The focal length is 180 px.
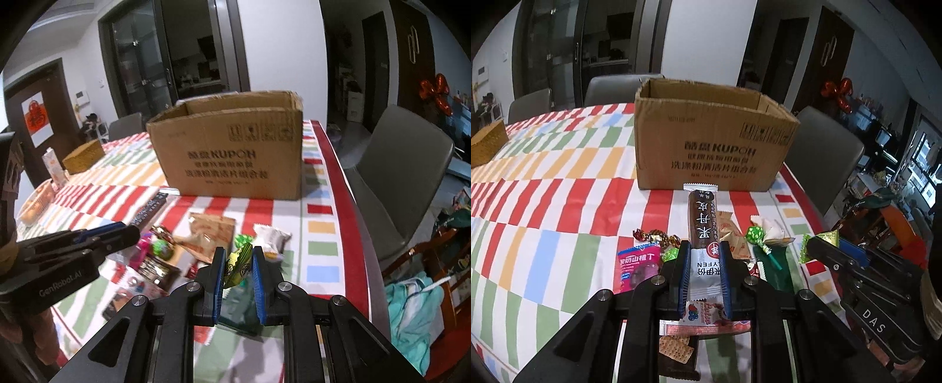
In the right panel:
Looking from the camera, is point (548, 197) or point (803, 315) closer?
point (803, 315)

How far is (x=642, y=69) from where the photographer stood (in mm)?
1140

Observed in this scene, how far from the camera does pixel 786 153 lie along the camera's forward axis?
26.2cm

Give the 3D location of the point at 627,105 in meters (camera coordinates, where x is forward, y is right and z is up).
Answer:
(0.557, -0.282, 0.348)

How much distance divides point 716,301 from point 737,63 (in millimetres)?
1483

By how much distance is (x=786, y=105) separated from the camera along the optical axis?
87.45 inches

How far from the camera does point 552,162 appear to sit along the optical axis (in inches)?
11.56

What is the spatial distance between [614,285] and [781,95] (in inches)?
123.07

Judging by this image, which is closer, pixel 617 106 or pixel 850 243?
pixel 850 243

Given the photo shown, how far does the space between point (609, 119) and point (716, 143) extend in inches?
16.49

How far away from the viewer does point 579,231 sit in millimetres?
208

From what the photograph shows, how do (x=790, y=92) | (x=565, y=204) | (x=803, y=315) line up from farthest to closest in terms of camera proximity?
(x=790, y=92)
(x=565, y=204)
(x=803, y=315)

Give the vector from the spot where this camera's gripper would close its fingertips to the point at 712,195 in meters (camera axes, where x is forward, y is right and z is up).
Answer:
(0.022, 0.007, 0.039)

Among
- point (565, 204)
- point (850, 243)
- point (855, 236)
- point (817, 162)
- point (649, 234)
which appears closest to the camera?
point (850, 243)

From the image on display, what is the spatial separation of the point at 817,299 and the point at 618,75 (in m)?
0.92

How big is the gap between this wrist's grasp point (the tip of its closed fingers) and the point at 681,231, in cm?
11.7

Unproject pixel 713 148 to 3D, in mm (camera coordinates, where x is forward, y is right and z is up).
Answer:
(238, 11, 70)

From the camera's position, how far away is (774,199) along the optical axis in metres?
0.32

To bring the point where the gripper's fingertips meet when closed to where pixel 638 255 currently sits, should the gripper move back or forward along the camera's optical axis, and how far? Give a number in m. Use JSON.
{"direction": "forward", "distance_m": 0.054}

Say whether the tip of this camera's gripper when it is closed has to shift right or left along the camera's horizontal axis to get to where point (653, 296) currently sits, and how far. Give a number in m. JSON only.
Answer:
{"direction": "left", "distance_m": 0.022}

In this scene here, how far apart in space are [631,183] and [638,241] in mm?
114

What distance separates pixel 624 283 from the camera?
0.16 meters

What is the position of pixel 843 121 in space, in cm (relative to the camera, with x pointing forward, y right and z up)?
(200.3, 217.2, 123.2)

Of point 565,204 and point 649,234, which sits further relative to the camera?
point 565,204

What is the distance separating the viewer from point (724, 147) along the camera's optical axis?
239 mm

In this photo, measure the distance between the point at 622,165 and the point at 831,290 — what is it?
427mm

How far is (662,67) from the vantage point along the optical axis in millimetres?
1048
